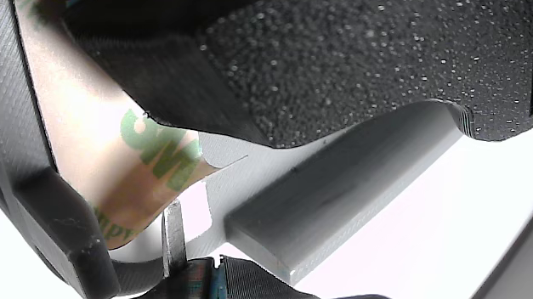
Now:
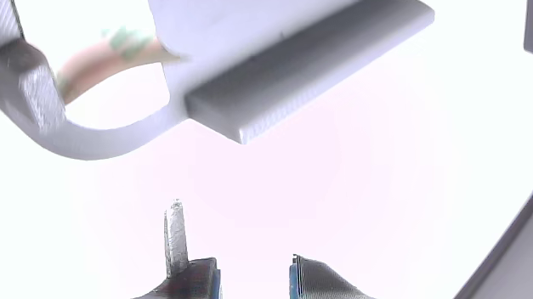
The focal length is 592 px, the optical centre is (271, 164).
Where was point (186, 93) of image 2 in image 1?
[227, 214]
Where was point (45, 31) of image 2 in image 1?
[81, 161]
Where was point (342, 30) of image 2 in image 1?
[386, 137]
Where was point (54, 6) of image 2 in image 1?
[93, 132]
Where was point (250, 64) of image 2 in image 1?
[293, 179]
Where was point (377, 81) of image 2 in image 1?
hidden
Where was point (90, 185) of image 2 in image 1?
hidden
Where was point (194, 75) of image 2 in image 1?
[236, 193]
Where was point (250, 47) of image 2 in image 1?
[293, 159]
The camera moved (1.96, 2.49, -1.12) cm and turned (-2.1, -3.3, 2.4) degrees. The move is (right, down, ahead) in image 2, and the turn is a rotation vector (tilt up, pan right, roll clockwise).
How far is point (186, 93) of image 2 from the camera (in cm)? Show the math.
Match in image 1: (227, 214)
Lens distortion: small
Corrected for the turn = (227, 214) rotated by (2.1, 3.3, -2.4) degrees = (263, 193)
Shift in y = 193 − 93 = 100 px
Pixels from centre = 193 − 164 = 29 px
Depth = (focal length × move down − pixels from centre × move ahead) / shift = (592 × 2.49 − 29 × (-1.12)) / 100 = (1474.08 − (-32.48)) / 100 = 1506.56 / 100 = 15.1 cm
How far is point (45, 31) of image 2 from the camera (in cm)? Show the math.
Match in image 1: (81, 161)
Lens distortion: too large to triangulate
Estimated depth ≈ 11.0 cm
